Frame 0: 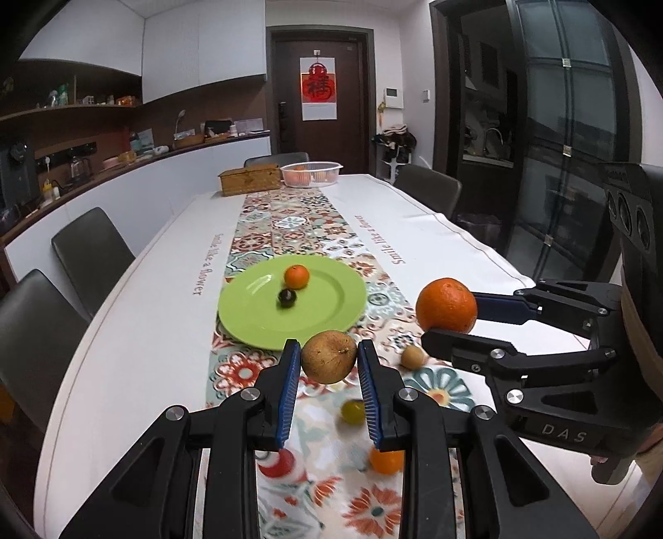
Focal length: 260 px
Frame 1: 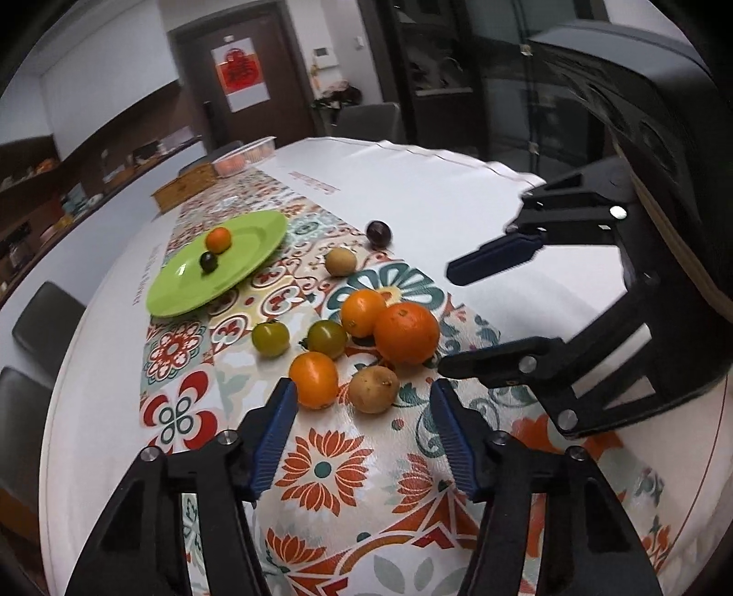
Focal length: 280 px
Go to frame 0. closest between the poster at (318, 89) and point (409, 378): point (409, 378)
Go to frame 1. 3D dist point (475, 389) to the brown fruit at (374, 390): 6.2cm
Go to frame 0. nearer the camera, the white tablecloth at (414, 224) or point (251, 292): point (251, 292)
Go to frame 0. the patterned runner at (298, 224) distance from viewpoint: 65.3cm
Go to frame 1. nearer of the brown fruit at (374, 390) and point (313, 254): the brown fruit at (374, 390)
